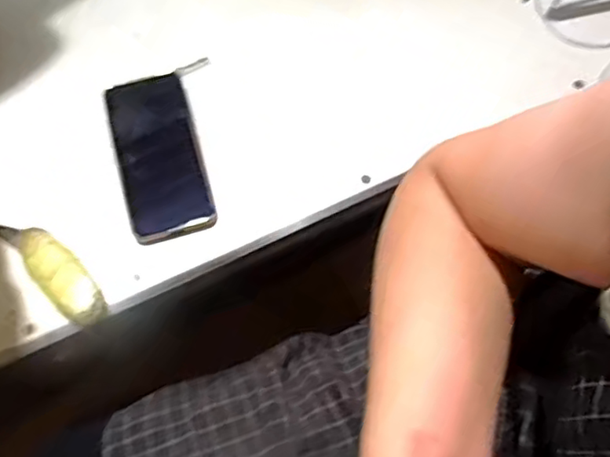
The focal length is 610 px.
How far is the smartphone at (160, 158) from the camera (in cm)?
57.7
